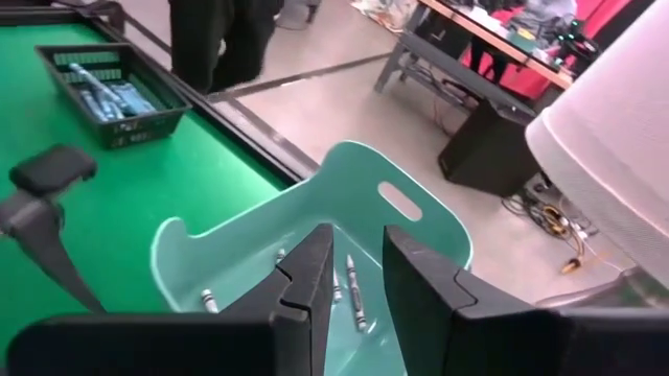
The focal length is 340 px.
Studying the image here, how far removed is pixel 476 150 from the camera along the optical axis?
2218 mm

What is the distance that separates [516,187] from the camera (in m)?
2.494

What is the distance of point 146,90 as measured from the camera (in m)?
0.474

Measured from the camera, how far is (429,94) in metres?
3.487

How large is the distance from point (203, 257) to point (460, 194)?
2.291 m

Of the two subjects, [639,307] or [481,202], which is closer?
[639,307]

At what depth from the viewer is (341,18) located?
13.548 feet

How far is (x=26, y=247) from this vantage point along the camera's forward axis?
20.8 cm

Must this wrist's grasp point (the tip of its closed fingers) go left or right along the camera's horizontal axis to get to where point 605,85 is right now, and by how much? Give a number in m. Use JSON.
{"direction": "right", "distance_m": 0.136}

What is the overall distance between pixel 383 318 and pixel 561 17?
2.980 meters

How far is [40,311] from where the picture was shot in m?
0.266

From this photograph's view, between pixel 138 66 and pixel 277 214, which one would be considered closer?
pixel 277 214

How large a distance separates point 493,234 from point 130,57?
2.219 meters

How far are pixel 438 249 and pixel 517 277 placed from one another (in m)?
1.922

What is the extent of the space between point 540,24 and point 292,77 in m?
1.890

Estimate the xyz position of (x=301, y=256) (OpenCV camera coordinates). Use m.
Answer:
(-0.007, 0.017, 0.081)

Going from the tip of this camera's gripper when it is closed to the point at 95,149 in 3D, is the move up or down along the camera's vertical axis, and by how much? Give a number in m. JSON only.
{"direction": "up", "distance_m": 0.060}

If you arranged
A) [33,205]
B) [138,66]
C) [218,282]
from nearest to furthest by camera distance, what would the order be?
[33,205] < [218,282] < [138,66]

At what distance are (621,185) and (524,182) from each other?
2638 mm

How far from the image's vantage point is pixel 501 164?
7.607ft

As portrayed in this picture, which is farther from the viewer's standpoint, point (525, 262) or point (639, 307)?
point (525, 262)

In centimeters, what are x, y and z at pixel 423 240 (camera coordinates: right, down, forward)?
(10.5, 6.3, 38.9)

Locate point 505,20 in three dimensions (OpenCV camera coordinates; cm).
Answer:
(132.7, -126.7, 258.0)

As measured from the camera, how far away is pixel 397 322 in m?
0.090

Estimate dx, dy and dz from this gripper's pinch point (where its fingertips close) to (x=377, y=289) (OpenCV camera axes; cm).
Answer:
(4.4, 10.5, 29.4)

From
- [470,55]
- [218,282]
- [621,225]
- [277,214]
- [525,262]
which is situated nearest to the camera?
[621,225]

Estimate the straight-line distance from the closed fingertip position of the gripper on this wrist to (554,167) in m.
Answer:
0.133
